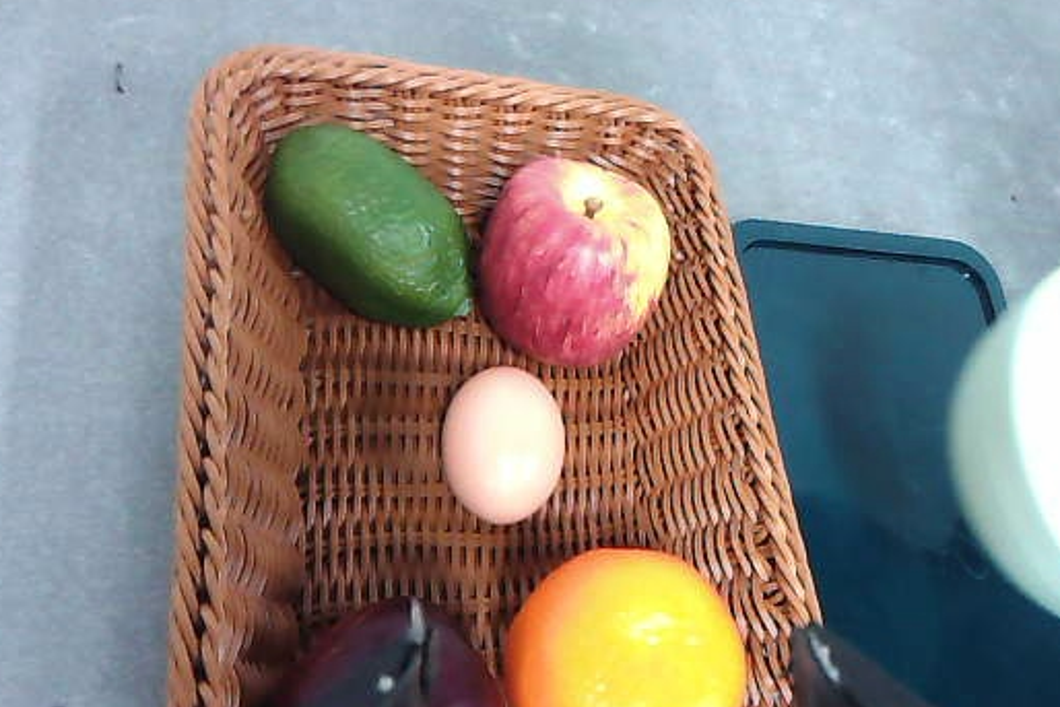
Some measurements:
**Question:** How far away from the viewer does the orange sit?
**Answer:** roughly 280 millimetres

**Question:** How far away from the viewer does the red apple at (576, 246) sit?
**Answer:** roughly 327 millimetres

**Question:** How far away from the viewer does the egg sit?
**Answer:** roughly 323 millimetres

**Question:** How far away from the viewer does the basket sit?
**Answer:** roughly 329 millimetres

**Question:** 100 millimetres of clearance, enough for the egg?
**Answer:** yep

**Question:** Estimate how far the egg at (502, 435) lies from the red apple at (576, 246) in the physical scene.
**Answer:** roughly 71 millimetres

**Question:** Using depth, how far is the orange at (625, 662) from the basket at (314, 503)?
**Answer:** roughly 127 millimetres

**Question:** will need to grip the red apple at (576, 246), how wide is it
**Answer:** roughly 67 millimetres

